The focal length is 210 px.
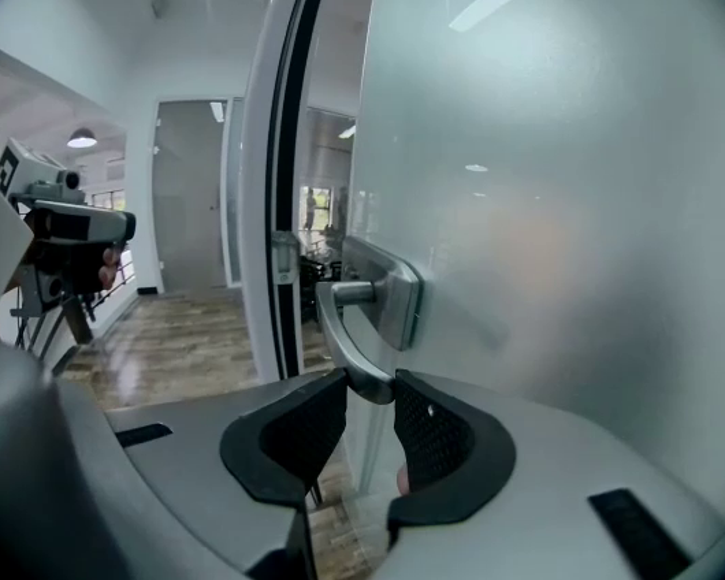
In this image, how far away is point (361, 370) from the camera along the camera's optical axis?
0.341 feet

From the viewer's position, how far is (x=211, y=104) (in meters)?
1.437

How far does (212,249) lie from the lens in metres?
2.123

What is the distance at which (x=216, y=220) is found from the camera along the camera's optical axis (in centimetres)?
201.9

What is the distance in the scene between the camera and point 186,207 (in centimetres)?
182.8

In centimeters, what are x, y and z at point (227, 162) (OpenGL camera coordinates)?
(-147.8, 135.6, -176.3)

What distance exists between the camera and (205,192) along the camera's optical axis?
6.068 feet

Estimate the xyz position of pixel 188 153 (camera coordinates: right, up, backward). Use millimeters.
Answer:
(-1950, 1454, -1593)

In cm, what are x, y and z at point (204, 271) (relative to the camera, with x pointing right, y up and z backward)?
(-194.4, 19.2, -218.4)

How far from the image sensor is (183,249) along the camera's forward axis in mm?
1991

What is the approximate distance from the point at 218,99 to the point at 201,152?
24.18 inches

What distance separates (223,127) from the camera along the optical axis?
1.598 metres

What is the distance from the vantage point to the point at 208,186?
6.026ft
